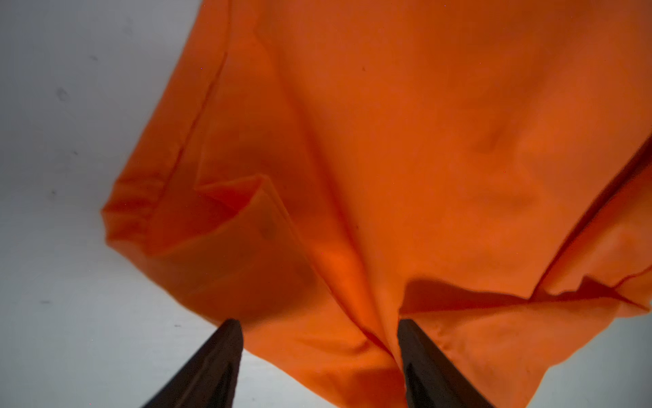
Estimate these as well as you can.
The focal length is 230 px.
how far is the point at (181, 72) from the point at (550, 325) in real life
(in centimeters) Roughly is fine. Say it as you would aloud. thirty centimetres
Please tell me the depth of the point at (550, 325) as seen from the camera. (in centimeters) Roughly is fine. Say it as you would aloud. eighteen centimetres
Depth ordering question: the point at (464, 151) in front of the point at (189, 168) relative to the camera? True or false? false
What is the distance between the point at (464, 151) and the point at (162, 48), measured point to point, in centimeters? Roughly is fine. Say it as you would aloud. nineteen centimetres
